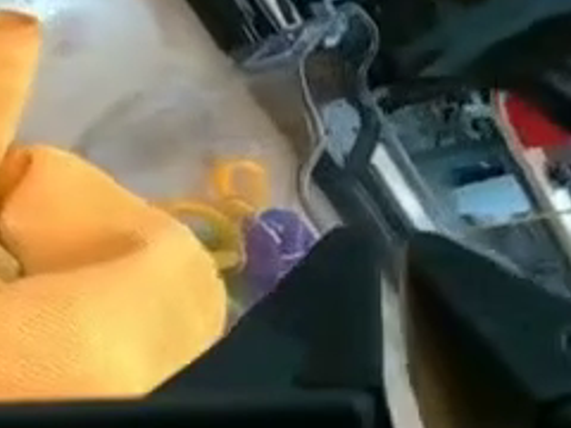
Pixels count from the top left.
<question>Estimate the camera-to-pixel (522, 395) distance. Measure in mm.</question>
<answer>Approx. 65 millimeters</answer>
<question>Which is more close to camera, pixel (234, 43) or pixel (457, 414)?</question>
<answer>Pixel (457, 414)</answer>
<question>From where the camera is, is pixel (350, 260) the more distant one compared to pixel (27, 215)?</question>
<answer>No</answer>
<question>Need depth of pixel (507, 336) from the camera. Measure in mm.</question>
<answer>Approx. 71 millimeters</answer>
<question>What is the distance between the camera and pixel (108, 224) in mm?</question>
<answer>Approx. 283 millimeters</answer>
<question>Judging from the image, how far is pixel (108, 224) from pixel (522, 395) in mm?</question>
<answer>Approx. 234 millimeters</answer>
